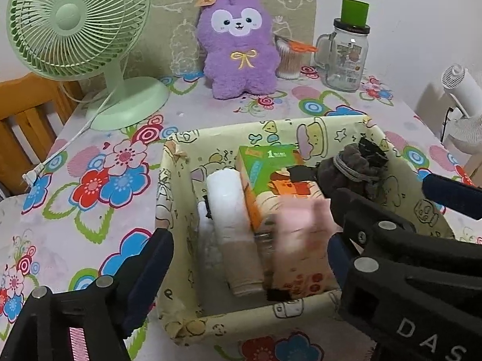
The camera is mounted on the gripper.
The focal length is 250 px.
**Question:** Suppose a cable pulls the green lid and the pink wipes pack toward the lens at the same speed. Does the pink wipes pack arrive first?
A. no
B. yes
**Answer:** B

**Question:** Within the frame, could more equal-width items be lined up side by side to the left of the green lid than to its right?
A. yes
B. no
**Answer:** A

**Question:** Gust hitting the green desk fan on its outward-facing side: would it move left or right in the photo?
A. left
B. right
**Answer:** B

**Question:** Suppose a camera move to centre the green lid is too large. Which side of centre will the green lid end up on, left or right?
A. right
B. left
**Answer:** B

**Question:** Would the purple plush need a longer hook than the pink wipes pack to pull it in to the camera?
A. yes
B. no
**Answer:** A

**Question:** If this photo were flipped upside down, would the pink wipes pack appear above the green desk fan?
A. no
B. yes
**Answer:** B

